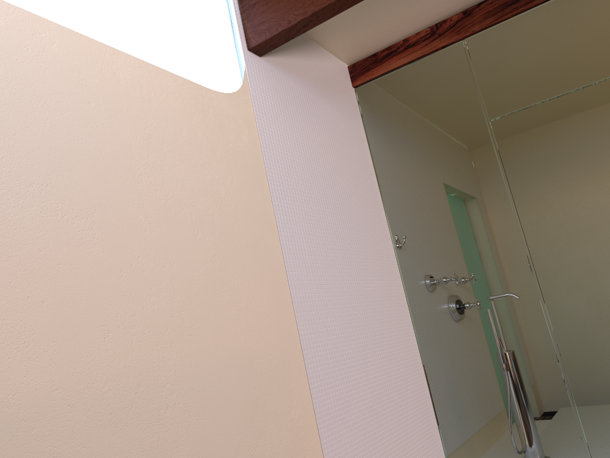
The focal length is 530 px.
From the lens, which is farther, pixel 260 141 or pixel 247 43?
pixel 247 43

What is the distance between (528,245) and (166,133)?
1777mm

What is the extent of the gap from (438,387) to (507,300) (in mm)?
589

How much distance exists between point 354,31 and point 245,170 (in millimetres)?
1337

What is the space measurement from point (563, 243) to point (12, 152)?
2.26 meters

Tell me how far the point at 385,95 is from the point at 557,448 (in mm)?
2033

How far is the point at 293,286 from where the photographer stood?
2026mm

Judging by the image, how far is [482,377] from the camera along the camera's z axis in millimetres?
2644

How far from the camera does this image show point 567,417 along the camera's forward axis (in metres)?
2.43

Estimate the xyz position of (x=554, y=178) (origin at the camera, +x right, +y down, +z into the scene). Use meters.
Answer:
(1.18, -0.34, 2.50)

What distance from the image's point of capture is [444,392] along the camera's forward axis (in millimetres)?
2749

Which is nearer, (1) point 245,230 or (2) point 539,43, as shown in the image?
(1) point 245,230

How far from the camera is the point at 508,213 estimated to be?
103 inches

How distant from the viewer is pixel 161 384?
1408 mm

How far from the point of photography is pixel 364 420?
2190mm

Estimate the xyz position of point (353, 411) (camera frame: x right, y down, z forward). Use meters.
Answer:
(0.20, 0.65, 2.14)

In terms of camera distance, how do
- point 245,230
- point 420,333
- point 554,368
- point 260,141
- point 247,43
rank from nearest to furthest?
point 245,230
point 260,141
point 247,43
point 554,368
point 420,333

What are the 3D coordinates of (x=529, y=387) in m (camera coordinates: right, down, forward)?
(1.07, 0.66, 2.52)

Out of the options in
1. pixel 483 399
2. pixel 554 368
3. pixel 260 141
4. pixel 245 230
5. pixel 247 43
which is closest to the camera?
pixel 245 230

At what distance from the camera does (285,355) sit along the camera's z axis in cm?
187

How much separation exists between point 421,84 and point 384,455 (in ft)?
6.36

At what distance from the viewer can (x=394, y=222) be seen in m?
2.94

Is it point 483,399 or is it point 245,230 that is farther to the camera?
point 483,399
